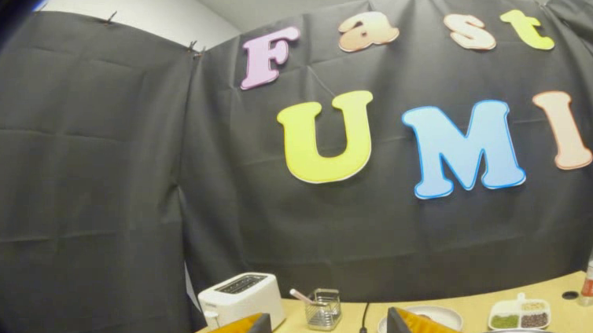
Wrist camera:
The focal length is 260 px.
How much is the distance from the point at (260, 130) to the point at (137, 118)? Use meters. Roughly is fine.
Around 0.61 m, point to point.
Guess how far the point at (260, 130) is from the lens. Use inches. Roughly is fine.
Looks like 39 in.
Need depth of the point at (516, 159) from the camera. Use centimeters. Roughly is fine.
Roughly 57 cm.
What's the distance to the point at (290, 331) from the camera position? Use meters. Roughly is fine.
Somewhere near 0.55 m.
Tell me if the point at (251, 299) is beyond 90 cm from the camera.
Nope
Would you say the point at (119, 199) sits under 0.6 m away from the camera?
Nope
